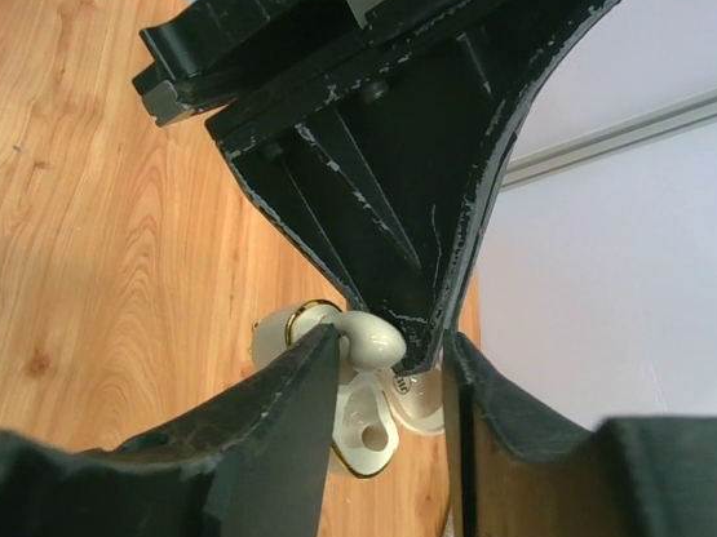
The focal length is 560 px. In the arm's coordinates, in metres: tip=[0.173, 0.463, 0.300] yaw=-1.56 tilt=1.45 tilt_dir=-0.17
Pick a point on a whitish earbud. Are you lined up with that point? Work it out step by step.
Whitish earbud: pixel (375, 342)
Spot straight below the gripper: (387, 341)
Offset right in the image ≈ -0.009 m
Offset up in the image ≈ -0.004 m
Image right, in the arm's axes = (cos(yaw), sin(yaw)) = (cos(-1.56), sin(-1.56)) = (0.011, -1.000)
Image up, in the arm's axes = (-sin(yaw), cos(yaw)) = (1.000, 0.011)
Move = offset right × image right + offset up × image up = -0.009 × (0.011, -1.000) + (-0.004) × (1.000, 0.011) = (-0.004, 0.009) m
Goal = tip + move = (0.173, 0.463) + (-0.004, 0.009) = (0.169, 0.472) m
Length of the move = √((-0.004)² + 0.009²) = 0.010 m
Lined up (within 0.02 m)? 0.010 < 0.02, so yes
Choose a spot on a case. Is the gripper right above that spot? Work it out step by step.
Case: pixel (364, 439)
Spot straight below the gripper: (387, 341)
Offset right in the image ≈ 0.017 m (as if seen from straight overhead; perspective puts the point's pixel left of the landing spot)
Offset up in the image ≈ -0.021 m
Image right, in the arm's axes = (cos(yaw), sin(yaw)) = (cos(-1.56), sin(-1.56)) = (0.011, -1.000)
Image up, in the arm's axes = (-sin(yaw), cos(yaw)) = (1.000, 0.011)
Move = offset right × image right + offset up × image up = 0.017 × (0.011, -1.000) + (-0.021) × (1.000, 0.011) = (-0.021, -0.017) m
Goal = tip + move = (0.173, 0.463) + (-0.021, -0.017) = (0.152, 0.446) m
Length of the move = √((-0.021)² + (-0.017)²) = 0.027 m
Lined up (within 0.02 m)? 0.027 ≥ 0.02, so no
